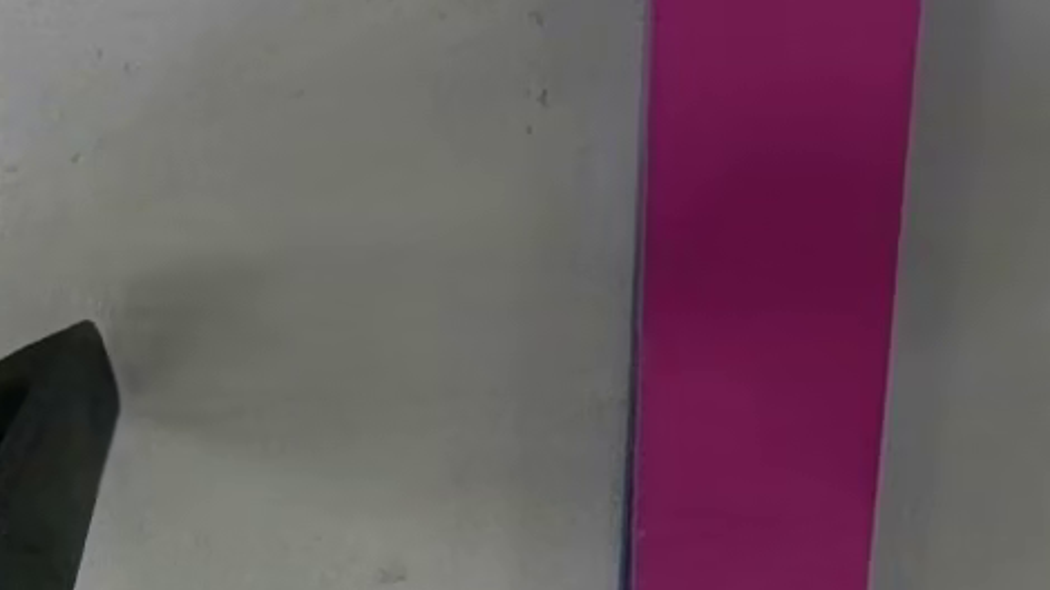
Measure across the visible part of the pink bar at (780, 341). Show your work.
Physical size: about 2.0 cm
Endpoints: (635, 336), (889, 346)
Size in the image = sqrt((889 - 635)^2 + (346 - 336)^2) = 254 px
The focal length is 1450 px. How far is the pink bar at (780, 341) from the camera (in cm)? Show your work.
Distance from the camera = focal length * physical size / size in the image = 1450 * 2.0 / 254 = 11.4 cm
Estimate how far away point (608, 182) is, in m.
0.124
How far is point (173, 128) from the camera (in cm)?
12.2
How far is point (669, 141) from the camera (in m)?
0.110
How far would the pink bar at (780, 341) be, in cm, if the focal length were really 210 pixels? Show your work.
Distance from the camera = focal length * physical size / size in the image = 210 * 2.0 / 254 = 1.7 cm
